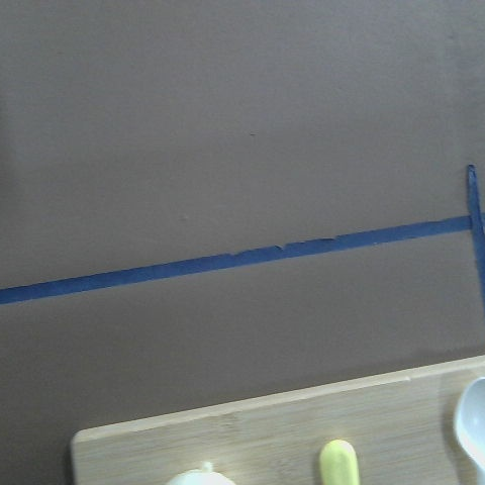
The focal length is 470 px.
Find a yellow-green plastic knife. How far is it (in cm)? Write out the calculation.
Position in the image: (337, 459)
Endpoints: (319, 462), (357, 462)
Size in the image = 357 − 319 = 38 px
True size ≈ 2.3 cm
Distance from the camera = focal length × true size ÷ size in the image = 470 × 2.3 ÷ 38 = 28.4 cm
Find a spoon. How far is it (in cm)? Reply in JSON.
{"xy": [481, 414], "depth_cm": 29.3}
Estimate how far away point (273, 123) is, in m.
0.319
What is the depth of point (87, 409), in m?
0.302
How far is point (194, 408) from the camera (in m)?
0.303
